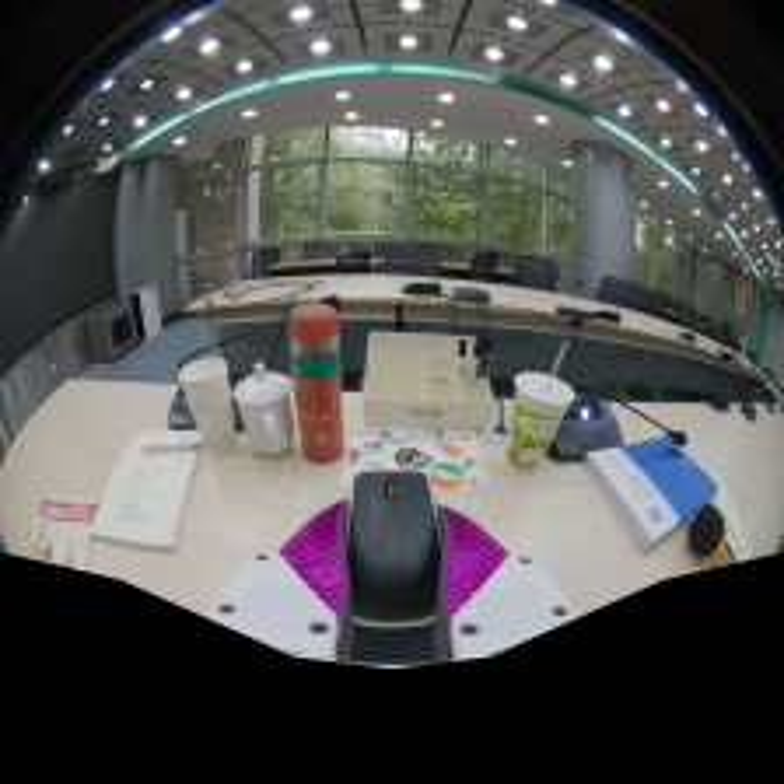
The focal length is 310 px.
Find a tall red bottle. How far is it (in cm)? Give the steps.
Position in the image: (316, 379)
Endpoints: (294, 385), (336, 384)
Size in the image = √((336 − 294)² + (385 − 384)²) = 42 px
Real size ≈ 5.5 cm
Depth = focal length × real size / size in the image = 310 × 5.5 / 42 = 40.6 cm
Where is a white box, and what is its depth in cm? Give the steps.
Position in the image: (425, 379)
Endpoints: (365, 381), (488, 381)
Size in the image = 488 − 365 = 123 px
Real size ≈ 22.1 cm
Depth = focal length × real size / size in the image = 310 × 22.1 / 123 = 55.7 cm
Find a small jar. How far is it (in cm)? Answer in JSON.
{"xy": [267, 414], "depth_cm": 38.7}
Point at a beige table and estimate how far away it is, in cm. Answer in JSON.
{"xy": [211, 554], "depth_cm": 27.7}
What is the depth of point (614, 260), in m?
2.840
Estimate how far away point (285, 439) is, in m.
0.428
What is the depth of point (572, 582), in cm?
25.5
